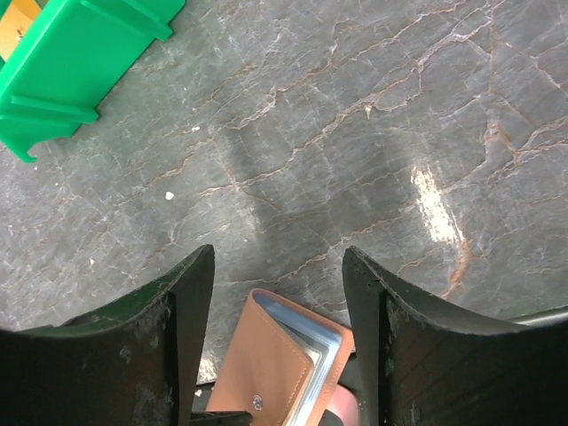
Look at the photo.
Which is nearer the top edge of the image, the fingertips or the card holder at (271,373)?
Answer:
The fingertips
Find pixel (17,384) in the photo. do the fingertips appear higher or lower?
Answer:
Higher
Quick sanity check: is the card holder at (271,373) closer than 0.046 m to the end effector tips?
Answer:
Nope
